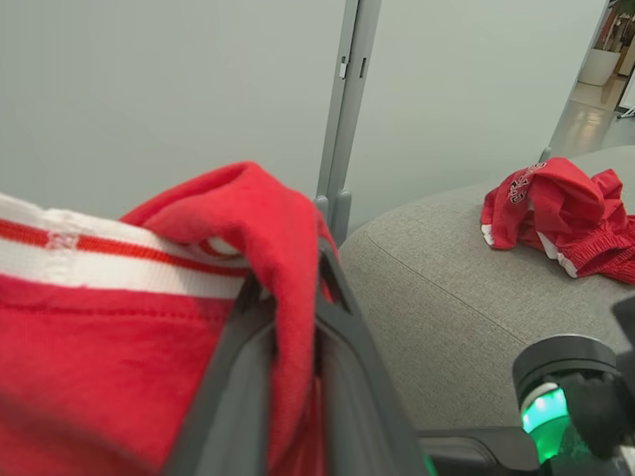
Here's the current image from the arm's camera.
**Question:** Work out how far the surface at (269, 154) is from the camera's viewpoint. Answer in metres.
**Answer:** approx. 0.704 m

**Question:** Tell me the distance between the surface at (400, 83) and the surface at (269, 154). Answer in metres.
**Answer:** approx. 0.316 m

**Question:** Is the surface at (411, 75) in excess of 2 m from the lens?
**Answer:** no

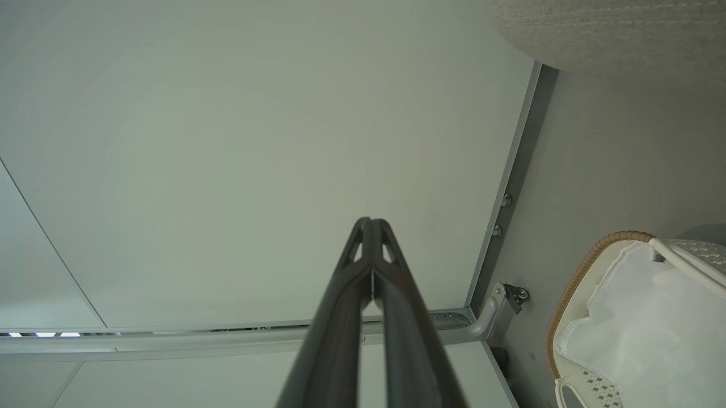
**Question:** Work out how far the surface at (649, 55) is from the camera's viewpoint. Answer in metres.
**Answer:** approx. 0.159 m

**Question:** Tell me the distance between the surface at (643, 339) and the surface at (218, 293). Answer in metres.
**Answer:** approx. 0.913 m

**Question:** Is the surface at (546, 86) in excess of 0.2 m from the lens?
**Answer:** yes

